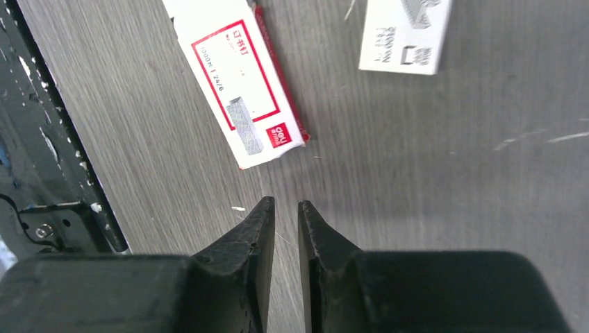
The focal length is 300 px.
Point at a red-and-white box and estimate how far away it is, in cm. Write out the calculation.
Location: (224, 38)
Edges: (200, 86), (276, 58)
Apparent size = sqrt((276 - 200)^2 + (86 - 58)^2) = 81 px
Physical size: about 3.8 cm
Depth = focal length * physical size / apparent size = 300 * 3.8 / 81 = 14.1 cm
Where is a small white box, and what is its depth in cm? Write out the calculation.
Location: (405, 23)
Edges: (364, 31), (443, 37)
Apparent size = sqrt((443 - 364)^2 + (37 - 31)^2) = 79 px
Physical size: about 3.0 cm
Depth = focal length * physical size / apparent size = 300 * 3.0 / 79 = 11.4 cm
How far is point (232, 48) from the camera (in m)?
0.13
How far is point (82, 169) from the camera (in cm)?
19.9
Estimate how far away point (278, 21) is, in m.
0.14
